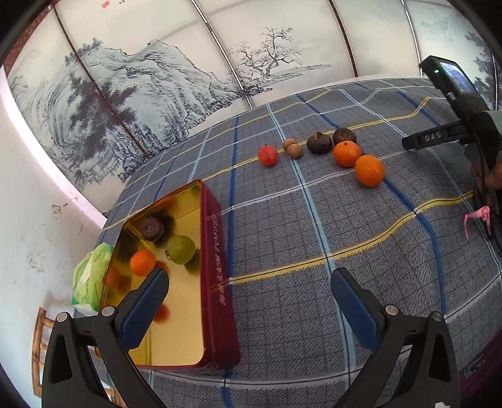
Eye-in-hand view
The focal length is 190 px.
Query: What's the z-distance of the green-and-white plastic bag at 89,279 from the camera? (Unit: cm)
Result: approx. 21.3 centimetres
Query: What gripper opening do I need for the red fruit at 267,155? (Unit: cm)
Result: approx. 3.1 centimetres
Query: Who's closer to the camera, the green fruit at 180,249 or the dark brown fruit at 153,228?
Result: the green fruit
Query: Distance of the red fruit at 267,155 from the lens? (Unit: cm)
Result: approx. 28.7 centimetres
